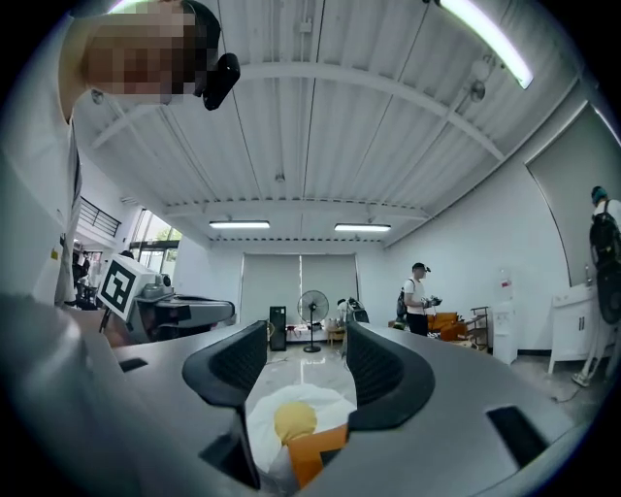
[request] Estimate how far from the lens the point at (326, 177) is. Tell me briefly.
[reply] The point at (326, 177) sits 1.991 m from the camera.
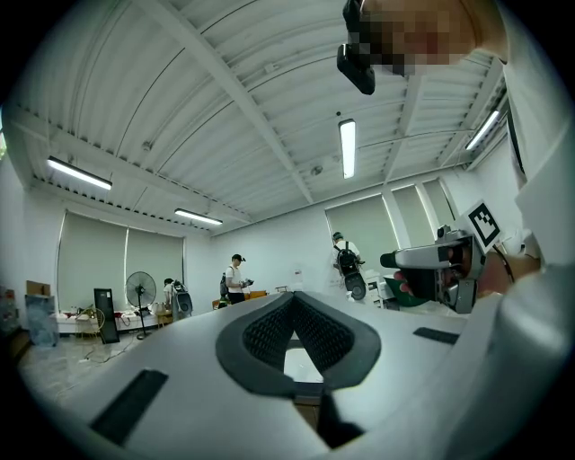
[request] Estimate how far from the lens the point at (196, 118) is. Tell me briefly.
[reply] The point at (196, 118) sits 1.073 m from the camera.
